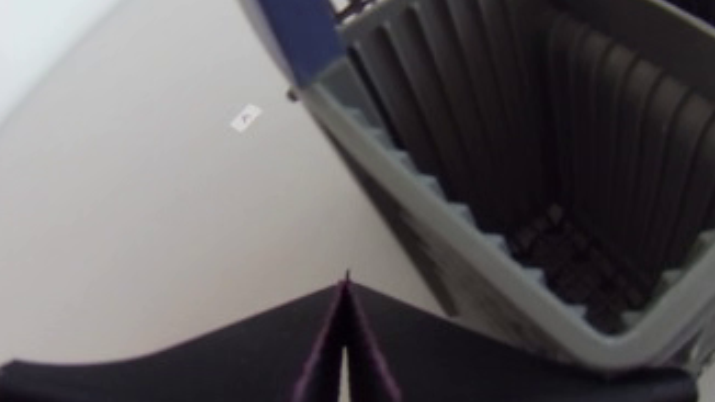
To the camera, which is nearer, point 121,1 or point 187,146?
point 187,146

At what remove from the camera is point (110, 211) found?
0.956ft

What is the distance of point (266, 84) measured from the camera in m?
0.299

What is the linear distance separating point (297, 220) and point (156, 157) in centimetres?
13.1

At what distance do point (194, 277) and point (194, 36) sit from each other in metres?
0.237

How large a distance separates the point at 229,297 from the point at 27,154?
0.327 m

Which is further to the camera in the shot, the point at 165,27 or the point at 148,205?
the point at 165,27

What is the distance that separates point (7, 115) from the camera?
49.3cm

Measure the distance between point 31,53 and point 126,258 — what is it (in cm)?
39.9

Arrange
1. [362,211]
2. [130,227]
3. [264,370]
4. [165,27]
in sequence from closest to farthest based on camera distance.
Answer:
1. [264,370]
2. [362,211]
3. [130,227]
4. [165,27]

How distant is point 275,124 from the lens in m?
0.274

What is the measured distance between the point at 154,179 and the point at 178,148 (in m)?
0.025

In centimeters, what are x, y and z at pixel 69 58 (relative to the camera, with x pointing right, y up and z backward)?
(-34.1, 16.3, -49.9)

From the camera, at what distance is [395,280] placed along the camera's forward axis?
0.635ft

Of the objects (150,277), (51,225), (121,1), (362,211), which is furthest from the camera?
(121,1)

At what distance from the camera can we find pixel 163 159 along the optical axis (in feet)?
0.982

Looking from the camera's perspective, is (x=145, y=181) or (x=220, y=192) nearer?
(x=220, y=192)

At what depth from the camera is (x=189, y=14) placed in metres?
0.413

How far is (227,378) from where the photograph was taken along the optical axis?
5.3 centimetres

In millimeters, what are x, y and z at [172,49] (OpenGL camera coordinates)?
(-156, 126, -384)

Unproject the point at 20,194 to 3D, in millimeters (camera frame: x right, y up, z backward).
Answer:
(-293, 0, -363)

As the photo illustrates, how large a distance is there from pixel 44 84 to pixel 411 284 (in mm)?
513

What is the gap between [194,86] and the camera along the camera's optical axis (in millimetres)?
335
